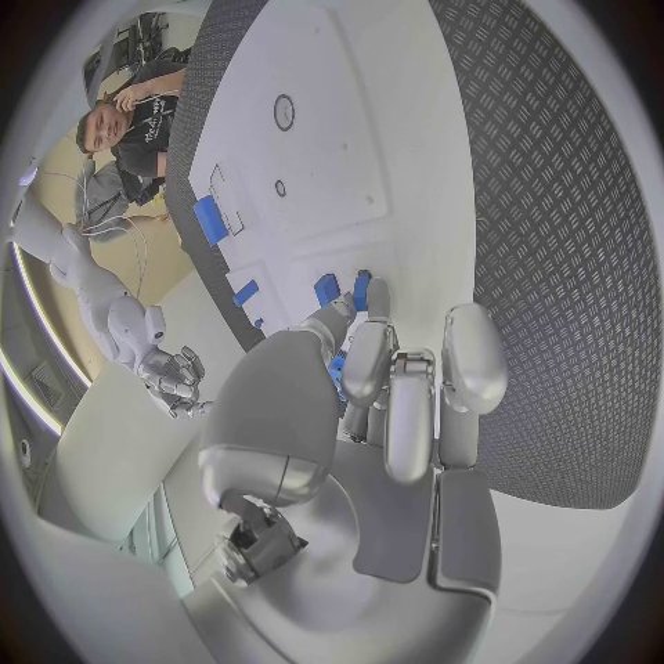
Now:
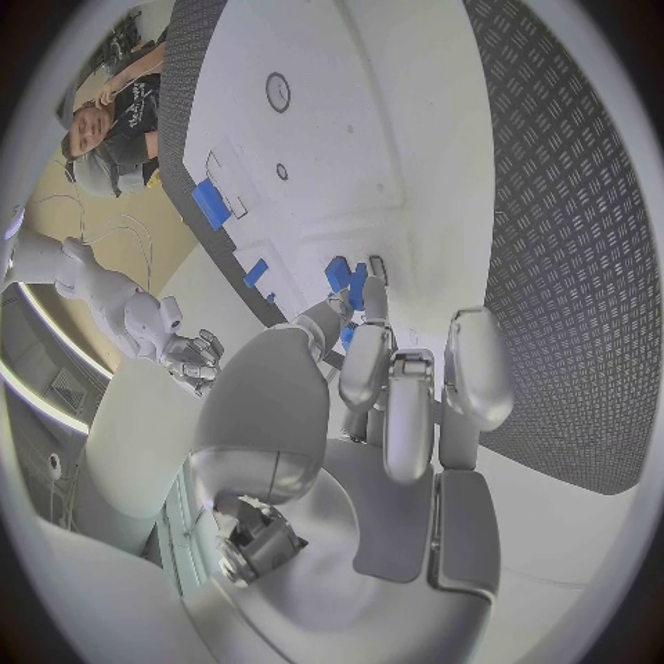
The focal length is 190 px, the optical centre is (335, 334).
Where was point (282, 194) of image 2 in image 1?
[279, 210]
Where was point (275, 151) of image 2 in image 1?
[277, 168]
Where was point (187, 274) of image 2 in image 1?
[177, 297]
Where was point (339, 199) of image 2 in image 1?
[332, 214]
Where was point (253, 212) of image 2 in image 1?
[250, 229]
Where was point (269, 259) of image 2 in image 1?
[260, 280]
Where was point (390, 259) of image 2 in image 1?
[378, 273]
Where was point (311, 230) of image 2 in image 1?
[304, 247]
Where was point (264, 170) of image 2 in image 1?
[264, 187]
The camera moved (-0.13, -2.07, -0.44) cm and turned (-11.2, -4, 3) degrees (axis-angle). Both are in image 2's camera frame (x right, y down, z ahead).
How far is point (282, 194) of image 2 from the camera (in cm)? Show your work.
Match in image 1: (279, 210)
Lens distortion: too large to triangulate
Depth by eye: about 14.4 cm
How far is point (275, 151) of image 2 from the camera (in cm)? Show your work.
Match in image 1: (277, 168)
Lens distortion: too large to triangulate
Depth by eye: about 11.4 cm
